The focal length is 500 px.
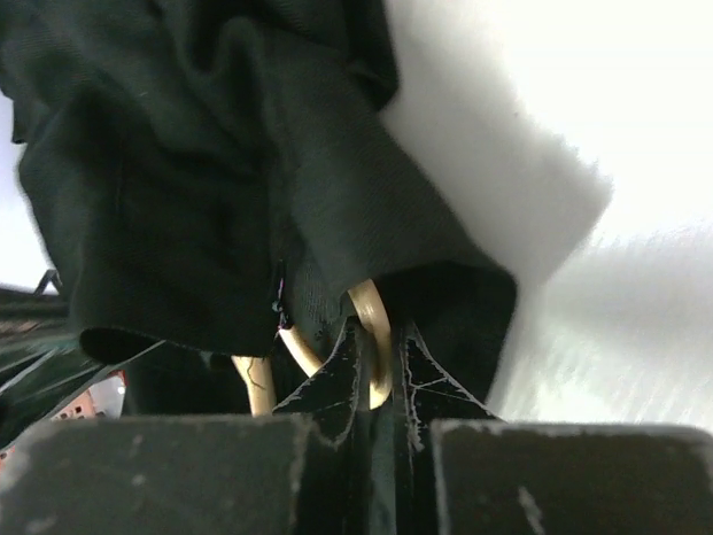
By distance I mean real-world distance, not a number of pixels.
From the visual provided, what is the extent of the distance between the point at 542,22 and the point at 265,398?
16.4cm

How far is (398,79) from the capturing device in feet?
0.50

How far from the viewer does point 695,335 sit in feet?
0.34

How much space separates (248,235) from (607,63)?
135 millimetres

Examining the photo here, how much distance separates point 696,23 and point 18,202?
2.736ft

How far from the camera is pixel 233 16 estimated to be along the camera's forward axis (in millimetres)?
163

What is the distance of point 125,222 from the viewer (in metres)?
0.18

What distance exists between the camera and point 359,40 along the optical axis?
152mm

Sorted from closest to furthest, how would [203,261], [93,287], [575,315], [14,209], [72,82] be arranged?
[575,315] < [93,287] < [203,261] < [72,82] < [14,209]

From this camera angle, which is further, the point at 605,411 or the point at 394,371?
the point at 605,411

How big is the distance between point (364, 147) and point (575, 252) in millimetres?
63

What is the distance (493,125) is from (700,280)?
0.205ft

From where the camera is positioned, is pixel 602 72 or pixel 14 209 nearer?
pixel 602 72

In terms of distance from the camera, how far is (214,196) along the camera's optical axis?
0.19 metres

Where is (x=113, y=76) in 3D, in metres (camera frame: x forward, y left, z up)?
(0.191, 0.091, 0.072)

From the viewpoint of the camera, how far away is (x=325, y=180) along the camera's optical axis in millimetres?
141

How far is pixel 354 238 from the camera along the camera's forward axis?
132 mm

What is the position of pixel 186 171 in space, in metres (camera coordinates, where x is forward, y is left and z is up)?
(0.191, 0.064, 0.036)

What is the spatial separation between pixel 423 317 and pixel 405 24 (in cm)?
8.6

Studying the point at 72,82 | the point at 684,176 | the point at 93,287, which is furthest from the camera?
the point at 72,82

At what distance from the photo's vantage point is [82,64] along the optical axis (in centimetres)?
20.2

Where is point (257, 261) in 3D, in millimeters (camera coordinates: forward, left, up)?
(193, 37, 2)

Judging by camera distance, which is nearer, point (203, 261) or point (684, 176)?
point (684, 176)
